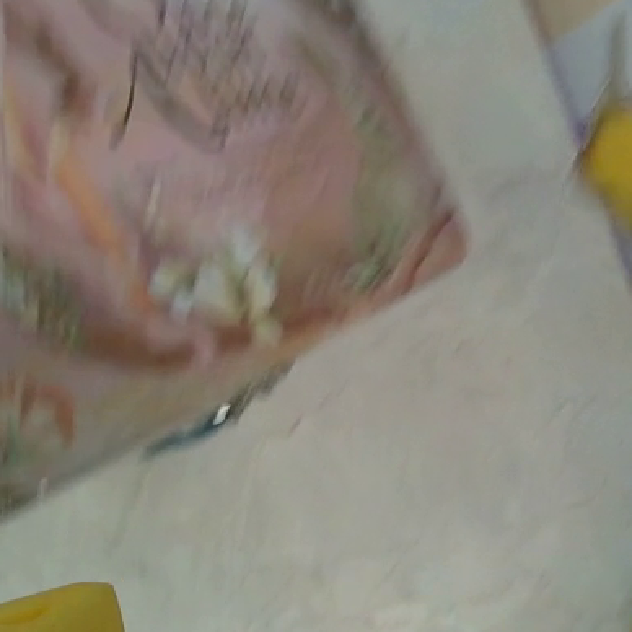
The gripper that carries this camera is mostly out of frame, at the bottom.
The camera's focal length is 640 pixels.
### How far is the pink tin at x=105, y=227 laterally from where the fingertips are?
It comes to 2.4 inches left.

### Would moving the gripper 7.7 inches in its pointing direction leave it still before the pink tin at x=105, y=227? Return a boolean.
false

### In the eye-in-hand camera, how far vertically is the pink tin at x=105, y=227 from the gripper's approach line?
Jog 1.5 inches up.

